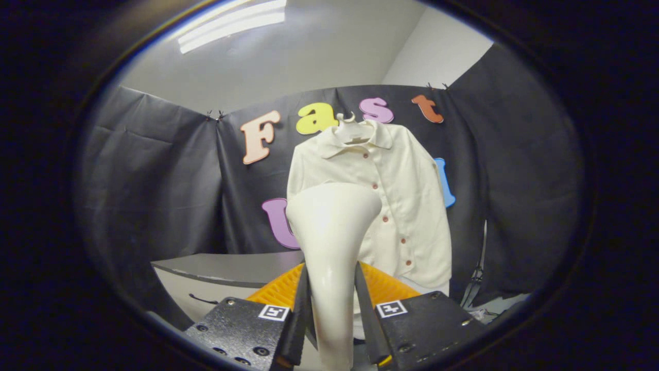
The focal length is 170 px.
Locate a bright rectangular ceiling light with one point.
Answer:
(233, 26)

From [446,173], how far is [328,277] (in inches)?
36.81

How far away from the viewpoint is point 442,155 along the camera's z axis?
0.798 meters

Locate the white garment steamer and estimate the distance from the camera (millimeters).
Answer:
(332, 232), 132 millimeters

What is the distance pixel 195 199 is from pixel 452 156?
141.1cm

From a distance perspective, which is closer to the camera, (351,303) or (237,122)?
(351,303)

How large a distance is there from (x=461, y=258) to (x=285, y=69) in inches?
100.24

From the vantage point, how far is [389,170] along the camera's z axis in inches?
17.58

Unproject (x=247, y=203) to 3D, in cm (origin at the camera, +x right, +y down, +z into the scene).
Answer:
(-43.3, 6.4, 78.0)

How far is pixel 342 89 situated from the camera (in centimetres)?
92.9

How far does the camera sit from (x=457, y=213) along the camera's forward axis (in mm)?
716

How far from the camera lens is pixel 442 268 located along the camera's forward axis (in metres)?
0.354

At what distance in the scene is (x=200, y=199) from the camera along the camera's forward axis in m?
0.640

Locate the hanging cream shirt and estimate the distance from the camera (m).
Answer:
(401,195), 0.423 m

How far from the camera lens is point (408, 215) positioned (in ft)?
1.338

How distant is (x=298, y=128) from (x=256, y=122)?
27.8 centimetres

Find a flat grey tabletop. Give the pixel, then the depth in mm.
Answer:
[232, 268], 346 mm

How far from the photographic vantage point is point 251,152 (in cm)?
80.6

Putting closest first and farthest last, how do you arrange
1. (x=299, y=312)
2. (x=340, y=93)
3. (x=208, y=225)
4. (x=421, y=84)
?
(x=299, y=312) → (x=208, y=225) → (x=340, y=93) → (x=421, y=84)

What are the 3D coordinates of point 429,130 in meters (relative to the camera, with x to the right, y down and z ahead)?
(0.585, -0.433, 0.838)

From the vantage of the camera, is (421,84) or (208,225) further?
(421,84)
